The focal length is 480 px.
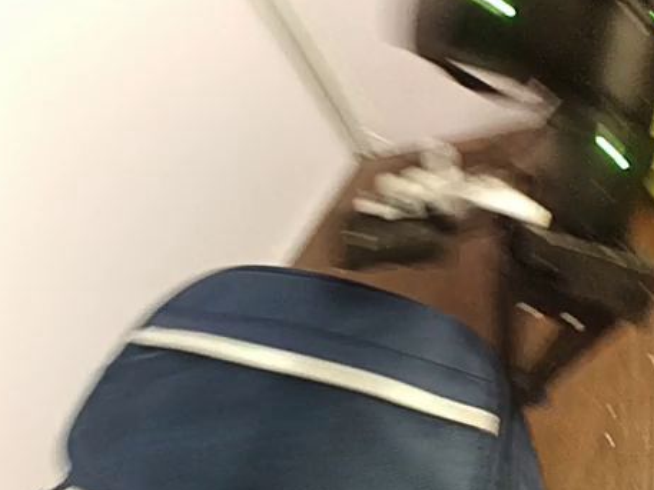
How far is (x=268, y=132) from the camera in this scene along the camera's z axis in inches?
27.57

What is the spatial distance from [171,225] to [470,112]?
47.9cm

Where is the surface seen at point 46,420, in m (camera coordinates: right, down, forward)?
(-0.289, 0.174, 0.412)

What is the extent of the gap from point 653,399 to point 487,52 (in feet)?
0.843

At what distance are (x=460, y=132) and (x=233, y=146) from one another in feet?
1.189

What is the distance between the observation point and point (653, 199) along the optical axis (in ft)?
1.219

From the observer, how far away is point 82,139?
487mm

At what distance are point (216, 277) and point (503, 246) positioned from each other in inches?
6.75

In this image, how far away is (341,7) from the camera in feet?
2.262

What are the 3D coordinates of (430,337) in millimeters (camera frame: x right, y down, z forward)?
(50, 45, 228)

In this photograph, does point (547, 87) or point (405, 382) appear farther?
point (405, 382)

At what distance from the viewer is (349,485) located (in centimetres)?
18.4

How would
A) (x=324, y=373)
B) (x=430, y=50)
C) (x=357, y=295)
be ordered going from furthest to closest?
(x=357, y=295) > (x=324, y=373) > (x=430, y=50)

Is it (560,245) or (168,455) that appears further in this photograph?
(168,455)

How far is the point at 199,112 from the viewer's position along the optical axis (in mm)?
612

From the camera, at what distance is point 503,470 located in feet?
0.637

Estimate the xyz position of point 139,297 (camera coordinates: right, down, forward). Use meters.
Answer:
(-0.214, 0.058, 0.519)

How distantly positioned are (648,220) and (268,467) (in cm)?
38.5

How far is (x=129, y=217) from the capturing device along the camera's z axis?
522 mm

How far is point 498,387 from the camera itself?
21.2 cm

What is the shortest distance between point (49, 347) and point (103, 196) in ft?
0.579

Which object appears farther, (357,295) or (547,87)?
(357,295)

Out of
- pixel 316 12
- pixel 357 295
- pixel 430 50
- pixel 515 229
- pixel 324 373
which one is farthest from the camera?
pixel 316 12
